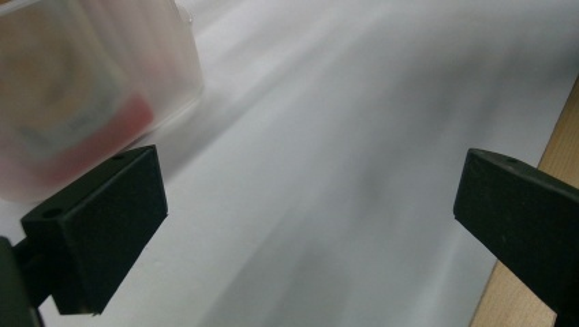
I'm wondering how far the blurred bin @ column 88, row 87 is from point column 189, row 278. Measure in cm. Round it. 10 cm
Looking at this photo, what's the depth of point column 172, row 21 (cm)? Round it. 15 cm
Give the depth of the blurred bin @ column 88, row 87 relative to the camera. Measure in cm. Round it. 14 cm
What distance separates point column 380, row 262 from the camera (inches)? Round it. 5 in
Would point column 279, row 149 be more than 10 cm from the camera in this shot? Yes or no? yes
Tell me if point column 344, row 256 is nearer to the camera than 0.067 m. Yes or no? no
